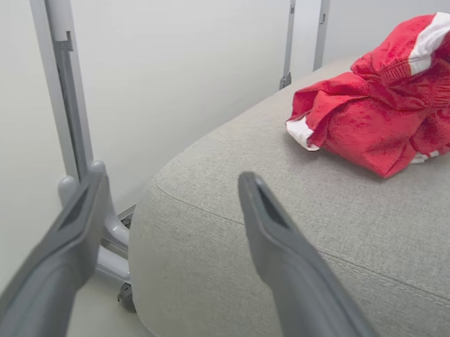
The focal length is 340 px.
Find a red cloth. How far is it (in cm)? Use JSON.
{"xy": [393, 111], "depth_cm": 34.9}
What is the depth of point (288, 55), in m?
1.511
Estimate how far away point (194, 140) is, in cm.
102.4
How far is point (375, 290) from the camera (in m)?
0.278
